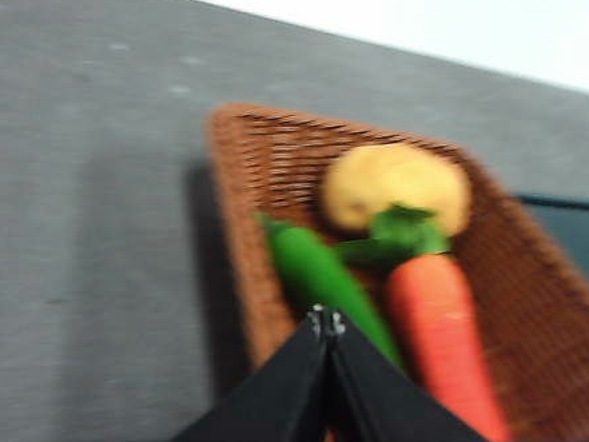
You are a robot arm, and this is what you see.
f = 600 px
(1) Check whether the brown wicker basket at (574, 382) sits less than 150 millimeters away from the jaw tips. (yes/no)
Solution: No
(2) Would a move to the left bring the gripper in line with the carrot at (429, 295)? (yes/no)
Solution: No
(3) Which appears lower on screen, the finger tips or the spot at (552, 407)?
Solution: The spot at (552, 407) is lower in the photo.
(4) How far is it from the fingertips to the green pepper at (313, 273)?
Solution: The fingertips are 161 millimeters from the green pepper at (313, 273).
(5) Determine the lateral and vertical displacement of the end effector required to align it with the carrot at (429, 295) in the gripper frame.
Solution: The in-plane displacement from the gripper axis to the carrot at (429, 295) amounts to 50 millimeters right and 74 millimeters down.
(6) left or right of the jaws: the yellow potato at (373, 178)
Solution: Right, as far as I can tell.
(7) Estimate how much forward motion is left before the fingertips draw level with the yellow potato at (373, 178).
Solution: I'd say 219 millimeters.
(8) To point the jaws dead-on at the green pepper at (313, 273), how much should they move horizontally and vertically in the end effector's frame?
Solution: The sideways and vertical offset from the gripper's axis to the green pepper at (313, 273) is 7 millimeters left and 61 millimeters down.
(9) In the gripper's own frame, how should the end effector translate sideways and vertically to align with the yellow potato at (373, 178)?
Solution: Aligning the claw with the yellow potato at (373, 178) in the gripper frame takes 26 millimeters right and 36 millimeters down.
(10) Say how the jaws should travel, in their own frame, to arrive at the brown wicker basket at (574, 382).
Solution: Measured from the fingertips in the tool frame, the brown wicker basket at (574, 382) lies 121 millimeters right, 115 millimeters down and 136 millimeters forward.
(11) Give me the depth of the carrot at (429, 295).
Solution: I'd say 299 millimeters.
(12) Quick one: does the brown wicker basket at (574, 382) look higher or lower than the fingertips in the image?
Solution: In the image, the brown wicker basket at (574, 382) appears lower than the fingertips.
